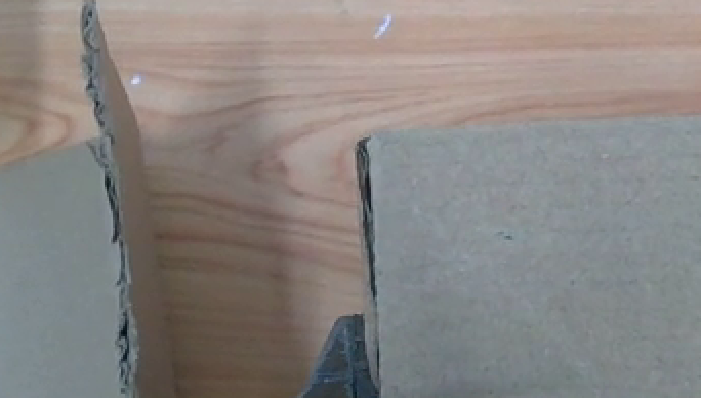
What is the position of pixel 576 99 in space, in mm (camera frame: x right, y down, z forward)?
(55, -24, 214)

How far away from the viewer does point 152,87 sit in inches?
9.01

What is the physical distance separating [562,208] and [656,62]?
126 mm

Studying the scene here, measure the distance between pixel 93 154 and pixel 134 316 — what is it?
0.055m

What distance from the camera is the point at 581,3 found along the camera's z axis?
22.2cm

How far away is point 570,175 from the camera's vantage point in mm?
107

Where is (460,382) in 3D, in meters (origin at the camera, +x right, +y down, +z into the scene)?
(0.012, 0.020, 0.094)

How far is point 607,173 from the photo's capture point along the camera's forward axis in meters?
0.106

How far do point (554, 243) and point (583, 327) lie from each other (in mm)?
11

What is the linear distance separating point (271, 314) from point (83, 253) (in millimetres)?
48

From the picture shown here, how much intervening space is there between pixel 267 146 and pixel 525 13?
7.3 cm

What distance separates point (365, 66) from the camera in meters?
0.224

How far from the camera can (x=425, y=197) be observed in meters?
0.109

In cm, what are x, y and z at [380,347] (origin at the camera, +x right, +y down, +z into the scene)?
(0.3, 1.7, 9.9)

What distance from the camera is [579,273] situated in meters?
0.099

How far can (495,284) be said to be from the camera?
100 millimetres

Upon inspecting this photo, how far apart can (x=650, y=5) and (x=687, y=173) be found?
128 millimetres

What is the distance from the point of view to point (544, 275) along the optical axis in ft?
0.327
